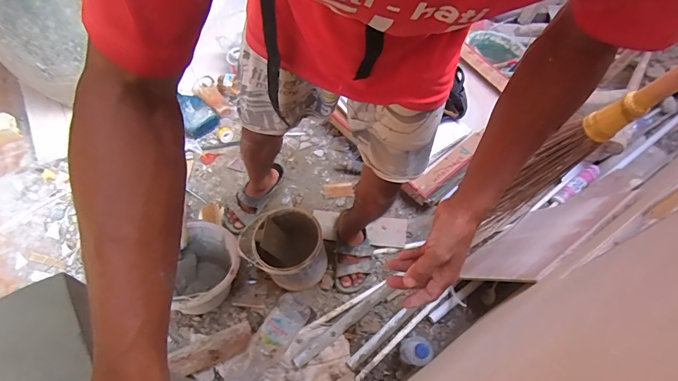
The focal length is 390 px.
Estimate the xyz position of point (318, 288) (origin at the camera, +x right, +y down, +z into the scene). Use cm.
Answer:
(-5.9, 27.8, 109.9)

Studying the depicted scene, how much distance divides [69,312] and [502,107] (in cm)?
51.1

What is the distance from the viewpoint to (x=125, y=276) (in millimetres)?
270

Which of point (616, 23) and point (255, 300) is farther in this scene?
point (255, 300)

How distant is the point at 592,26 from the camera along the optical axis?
0.35 meters

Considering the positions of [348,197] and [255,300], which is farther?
[348,197]

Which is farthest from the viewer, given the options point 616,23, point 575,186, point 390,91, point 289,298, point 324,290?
point 575,186

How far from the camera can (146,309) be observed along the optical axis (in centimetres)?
27.3

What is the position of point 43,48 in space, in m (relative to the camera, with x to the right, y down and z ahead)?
(-0.837, -0.402, 1.100)

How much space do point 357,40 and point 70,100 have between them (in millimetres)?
1255

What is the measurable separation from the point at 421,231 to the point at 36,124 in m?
1.34

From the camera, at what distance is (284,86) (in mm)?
661

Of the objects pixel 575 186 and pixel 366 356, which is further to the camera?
pixel 575 186

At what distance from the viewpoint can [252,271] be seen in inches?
44.01

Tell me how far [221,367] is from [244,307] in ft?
0.52

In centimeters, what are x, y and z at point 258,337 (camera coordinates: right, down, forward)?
(-19.8, 35.9, 94.9)

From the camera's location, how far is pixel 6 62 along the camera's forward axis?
1158 millimetres

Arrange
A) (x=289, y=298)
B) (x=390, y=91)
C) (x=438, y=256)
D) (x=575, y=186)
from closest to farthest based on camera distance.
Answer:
(x=438, y=256) → (x=390, y=91) → (x=289, y=298) → (x=575, y=186)

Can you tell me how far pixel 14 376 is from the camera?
0.34 m

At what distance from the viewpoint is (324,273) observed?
1.11m

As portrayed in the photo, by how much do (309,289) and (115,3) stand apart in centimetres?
94.4

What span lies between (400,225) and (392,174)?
0.49m

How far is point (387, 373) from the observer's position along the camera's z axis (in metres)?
1.02
